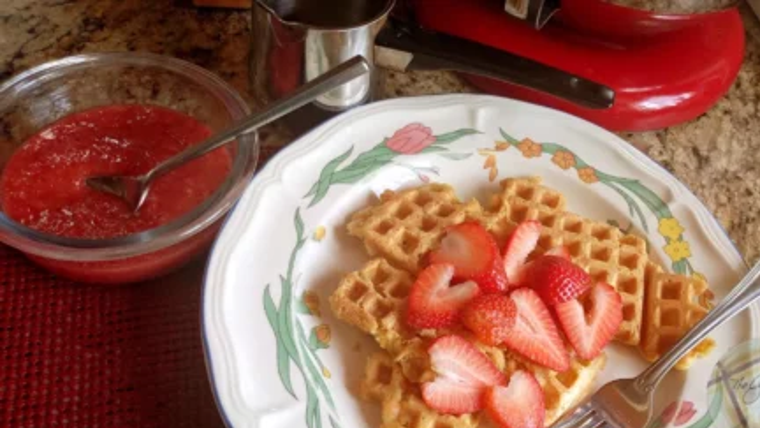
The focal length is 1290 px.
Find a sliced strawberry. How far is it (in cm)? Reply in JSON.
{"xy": [537, 332], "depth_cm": 60.1}
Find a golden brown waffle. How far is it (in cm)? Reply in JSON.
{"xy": [579, 243], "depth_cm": 64.2}
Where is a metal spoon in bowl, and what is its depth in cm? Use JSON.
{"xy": [247, 124], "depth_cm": 62.9}
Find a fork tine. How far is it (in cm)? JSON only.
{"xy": [562, 427], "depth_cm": 58.6}
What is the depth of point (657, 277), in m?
0.638
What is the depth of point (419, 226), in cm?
63.8
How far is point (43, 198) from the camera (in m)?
0.618
